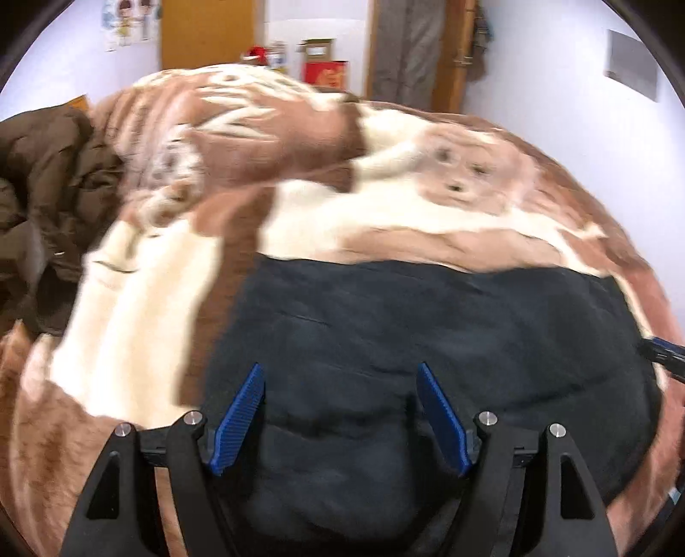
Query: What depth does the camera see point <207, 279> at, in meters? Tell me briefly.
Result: The camera is separated from point <207, 279> by 0.280 meters.
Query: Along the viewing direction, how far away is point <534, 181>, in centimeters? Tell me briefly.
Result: Point <534, 181> has a depth from the camera of 52.9 centimeters.
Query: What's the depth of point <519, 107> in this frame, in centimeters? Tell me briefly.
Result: From the lens, point <519, 107> is about 122.4 centimeters away.
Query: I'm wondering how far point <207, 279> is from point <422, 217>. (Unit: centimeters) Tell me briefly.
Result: The Euclidean distance from point <422, 217> to point <207, 279> measures 31.6 centimeters.
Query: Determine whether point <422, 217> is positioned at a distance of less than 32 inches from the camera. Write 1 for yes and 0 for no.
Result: 1
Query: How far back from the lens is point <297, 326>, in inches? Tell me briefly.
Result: Measured from the camera, point <297, 326> is 6.1 inches away.
